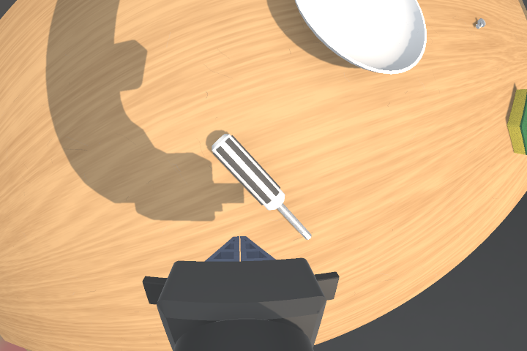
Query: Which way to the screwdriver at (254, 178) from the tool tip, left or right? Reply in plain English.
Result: From what I can see, right.
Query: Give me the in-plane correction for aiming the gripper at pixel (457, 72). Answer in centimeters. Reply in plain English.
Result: Jog 29.6 cm right and 18.3 cm up.
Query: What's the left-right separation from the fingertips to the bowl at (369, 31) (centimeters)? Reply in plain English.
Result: 13.6 cm right, roughly.
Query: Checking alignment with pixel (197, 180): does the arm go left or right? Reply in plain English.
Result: left
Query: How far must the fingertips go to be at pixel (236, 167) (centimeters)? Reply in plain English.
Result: I estimate 5.7 cm.
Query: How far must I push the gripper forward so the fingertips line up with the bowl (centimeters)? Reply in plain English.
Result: Still 4.3 cm.
